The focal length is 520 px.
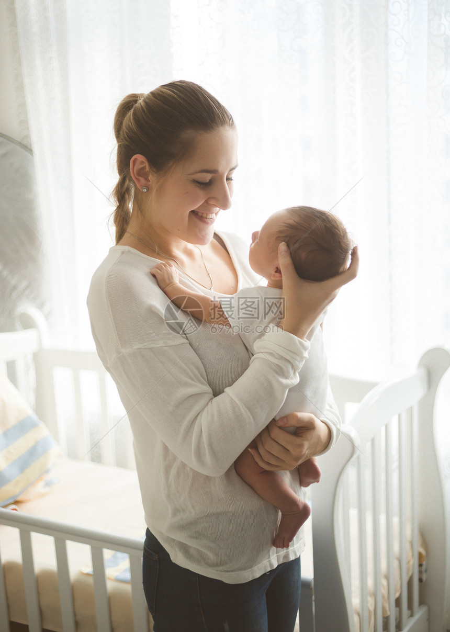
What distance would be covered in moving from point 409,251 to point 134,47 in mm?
1037

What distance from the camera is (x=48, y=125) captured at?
5.87 ft

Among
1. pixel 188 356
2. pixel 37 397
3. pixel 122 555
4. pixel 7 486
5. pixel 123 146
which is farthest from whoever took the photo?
pixel 37 397

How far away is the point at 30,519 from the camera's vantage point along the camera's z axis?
43.1 inches

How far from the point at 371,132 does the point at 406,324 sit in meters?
0.50

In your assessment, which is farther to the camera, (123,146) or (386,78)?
(386,78)

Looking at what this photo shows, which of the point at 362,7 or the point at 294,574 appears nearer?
the point at 294,574

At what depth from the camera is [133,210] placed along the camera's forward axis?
854 mm

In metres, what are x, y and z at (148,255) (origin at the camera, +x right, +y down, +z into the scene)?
(-0.12, -0.09, 0.79)

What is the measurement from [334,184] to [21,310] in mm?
1240

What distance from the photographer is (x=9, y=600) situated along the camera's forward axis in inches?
49.8

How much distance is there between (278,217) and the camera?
0.73m

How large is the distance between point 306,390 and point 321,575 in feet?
1.24

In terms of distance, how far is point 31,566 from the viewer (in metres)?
1.17

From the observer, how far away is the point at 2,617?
1262mm

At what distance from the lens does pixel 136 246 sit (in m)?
0.79

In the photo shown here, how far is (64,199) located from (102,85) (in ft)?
1.33

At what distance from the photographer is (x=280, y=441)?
72 cm

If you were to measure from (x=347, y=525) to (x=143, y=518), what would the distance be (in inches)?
25.9

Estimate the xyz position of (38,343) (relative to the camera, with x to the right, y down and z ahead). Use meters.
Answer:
(-0.66, 0.10, 1.84)

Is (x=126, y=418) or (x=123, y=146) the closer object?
(x=123, y=146)

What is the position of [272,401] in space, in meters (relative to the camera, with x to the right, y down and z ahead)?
(0.06, 0.11, 0.66)

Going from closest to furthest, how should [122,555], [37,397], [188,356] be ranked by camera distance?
[188,356], [122,555], [37,397]
